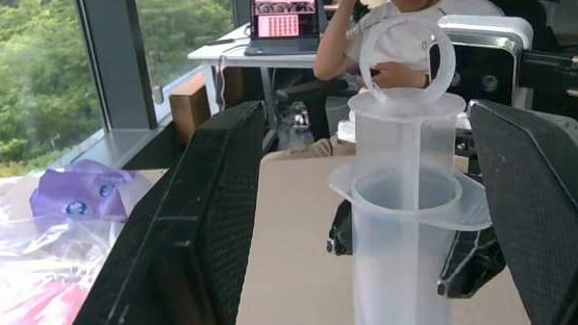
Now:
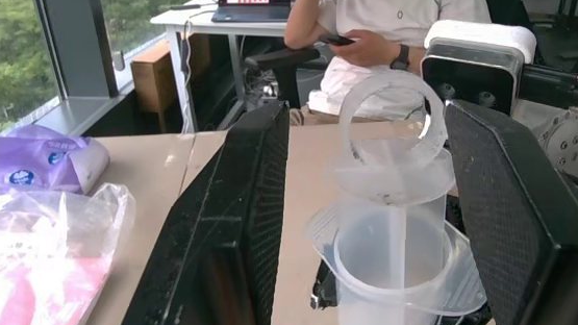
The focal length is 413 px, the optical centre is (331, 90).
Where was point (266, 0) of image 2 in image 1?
[295, 33]
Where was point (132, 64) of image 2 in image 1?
[171, 97]
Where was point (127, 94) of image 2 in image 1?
[166, 126]
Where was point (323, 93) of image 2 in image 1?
[351, 123]
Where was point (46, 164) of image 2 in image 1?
[97, 196]
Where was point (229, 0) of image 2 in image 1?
[261, 34]
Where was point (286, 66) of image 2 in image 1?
[316, 97]
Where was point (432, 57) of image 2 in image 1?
moved
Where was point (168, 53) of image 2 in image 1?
[203, 86]
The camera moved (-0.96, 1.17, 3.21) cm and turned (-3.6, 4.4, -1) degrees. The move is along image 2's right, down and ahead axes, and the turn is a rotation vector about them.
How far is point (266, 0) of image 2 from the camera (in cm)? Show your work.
Match in image 1: (295, 33)
Lens distortion: small
Corrected for the turn = (295, 33) rotated by (3.6, -4.4, 1) degrees = (263, 5)
Shift in y = 5 - 0 = 5 px, too small to triangulate
Depth by eye ~ 157.7 cm
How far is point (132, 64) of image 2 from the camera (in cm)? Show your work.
Match in image 1: (171, 97)
Lens distortion: small
Corrected for the turn = (171, 97) rotated by (3.6, -4.4, 1) degrees = (133, 68)
Shift in y = 68 - 64 = 4 px, too small to triangulate
Depth by eye ~ 142.0 cm
